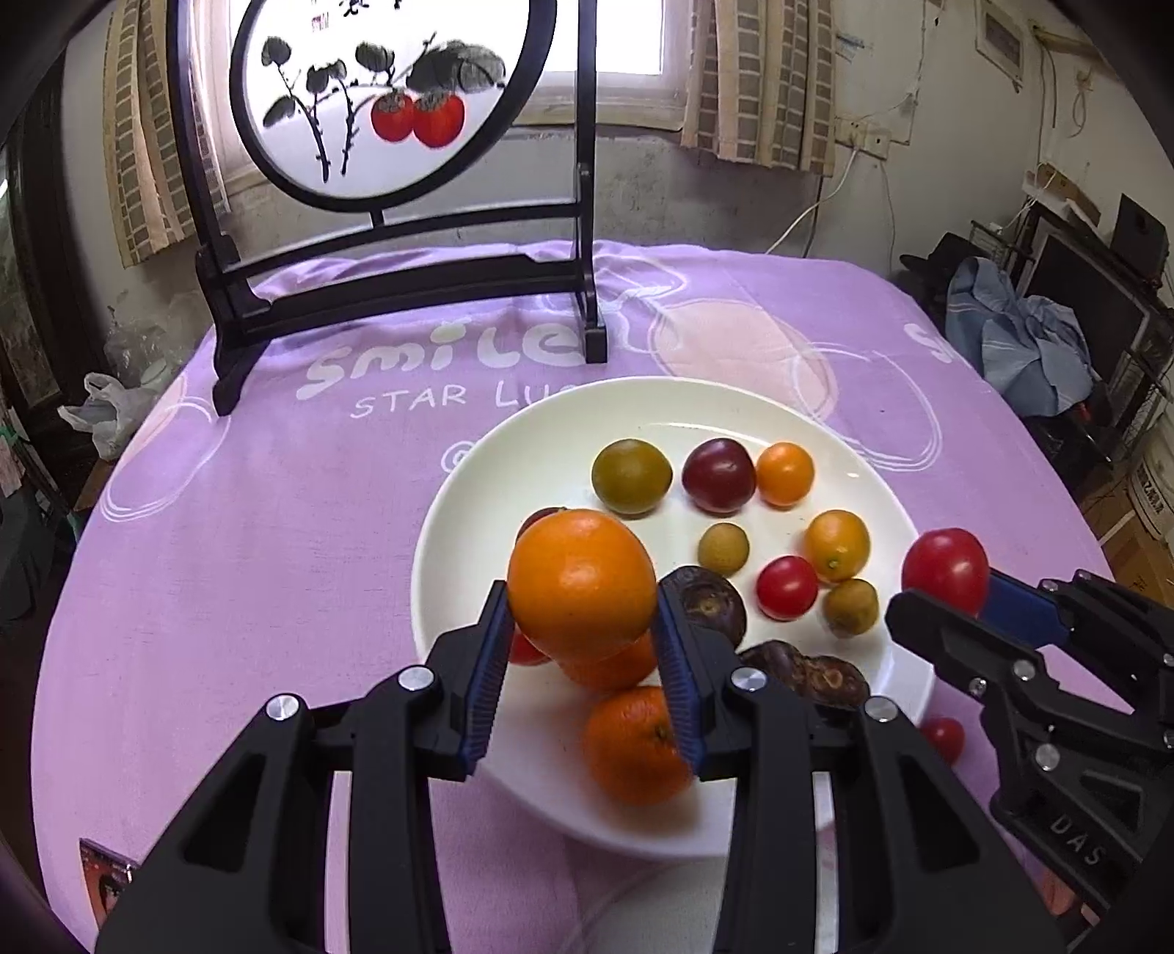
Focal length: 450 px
Prompt: Which side of the red tomato at (943, 564), left or right from the camera's view, is nearer to the small round orange citrus fruit at (580, 581) for a hand to reach in?
Response: left

Prompt: Counting the small round orange citrus fruit at (580, 581) and the red tomato at (943, 564), how many lie further right in the image than the red tomato at (943, 564): one or none?
Response: none

